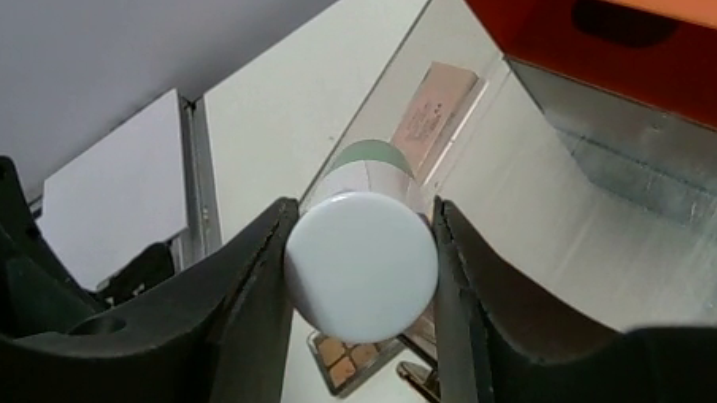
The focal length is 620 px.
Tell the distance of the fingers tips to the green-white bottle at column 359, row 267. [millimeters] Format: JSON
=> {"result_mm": 31}
